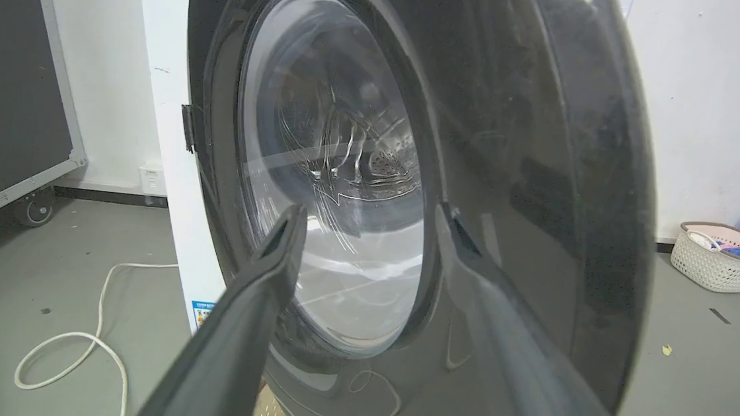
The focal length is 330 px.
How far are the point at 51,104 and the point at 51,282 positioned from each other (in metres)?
0.513

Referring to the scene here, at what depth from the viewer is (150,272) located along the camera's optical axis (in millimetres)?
854

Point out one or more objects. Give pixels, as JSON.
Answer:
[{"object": "door", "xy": [520, 164]}]

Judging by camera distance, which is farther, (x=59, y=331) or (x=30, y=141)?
(x=30, y=141)

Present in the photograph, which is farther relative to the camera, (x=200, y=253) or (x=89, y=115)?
(x=89, y=115)

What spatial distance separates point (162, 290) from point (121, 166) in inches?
21.60

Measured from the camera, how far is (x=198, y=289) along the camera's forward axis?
0.579 meters

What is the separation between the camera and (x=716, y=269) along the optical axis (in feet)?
3.207

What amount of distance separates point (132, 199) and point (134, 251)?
0.309 m

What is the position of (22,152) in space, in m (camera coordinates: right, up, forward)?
(-0.947, 0.151, 0.851)

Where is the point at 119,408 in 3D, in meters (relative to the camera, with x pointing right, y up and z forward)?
(-0.427, -0.342, 0.552)

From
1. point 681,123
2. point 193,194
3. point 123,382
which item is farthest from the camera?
point 681,123

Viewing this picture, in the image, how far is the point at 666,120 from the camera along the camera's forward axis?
3.133 feet

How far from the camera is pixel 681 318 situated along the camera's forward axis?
878 millimetres

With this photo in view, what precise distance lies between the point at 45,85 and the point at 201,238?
2.702 feet

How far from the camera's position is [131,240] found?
3.162 ft

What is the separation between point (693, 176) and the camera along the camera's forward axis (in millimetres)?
1042

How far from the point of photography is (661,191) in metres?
1.066
